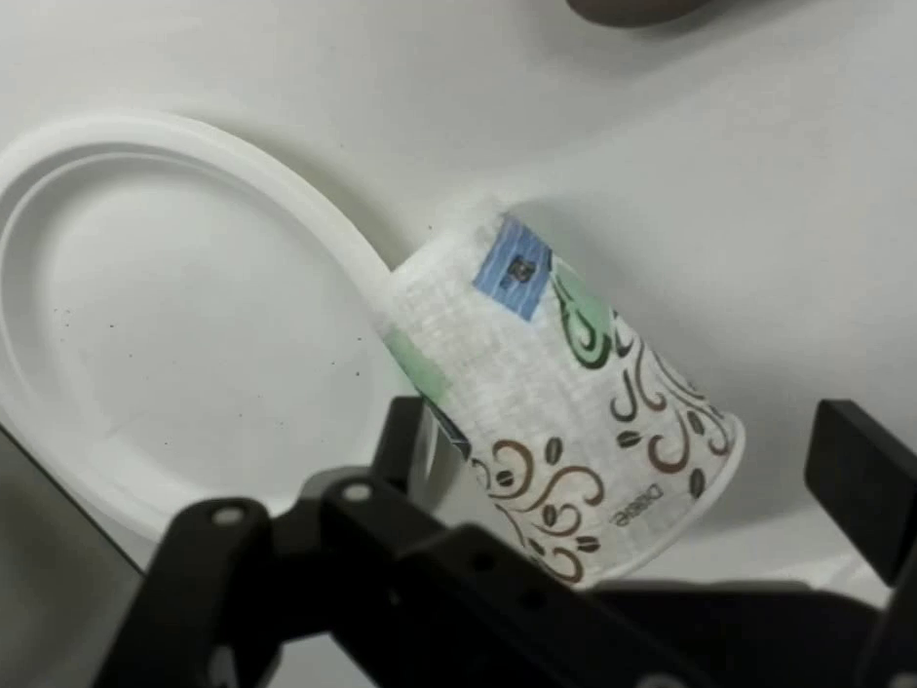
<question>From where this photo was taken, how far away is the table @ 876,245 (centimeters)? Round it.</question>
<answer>23</answer>
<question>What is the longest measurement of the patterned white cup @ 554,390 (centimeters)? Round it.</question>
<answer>11</answer>
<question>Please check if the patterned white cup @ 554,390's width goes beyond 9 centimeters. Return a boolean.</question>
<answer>false</answer>
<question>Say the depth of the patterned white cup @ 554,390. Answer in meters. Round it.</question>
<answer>0.21</answer>
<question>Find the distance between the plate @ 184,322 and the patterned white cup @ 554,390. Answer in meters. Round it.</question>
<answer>0.20</answer>
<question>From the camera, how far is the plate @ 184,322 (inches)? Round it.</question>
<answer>13</answer>
